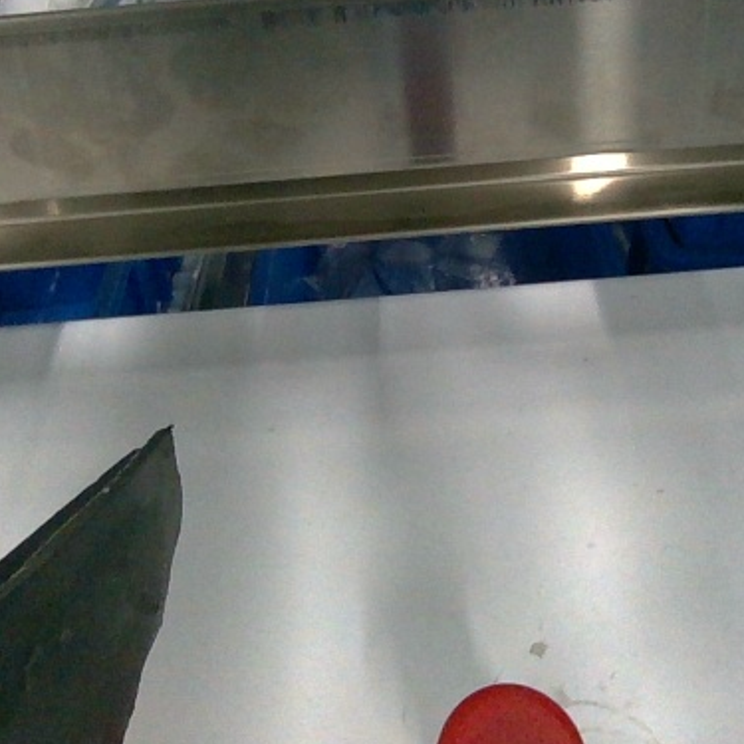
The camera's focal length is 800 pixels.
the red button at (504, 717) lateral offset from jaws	Right by 1.0 cm
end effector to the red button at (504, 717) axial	4.6 cm
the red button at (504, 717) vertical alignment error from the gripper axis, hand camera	Down by 12.7 cm
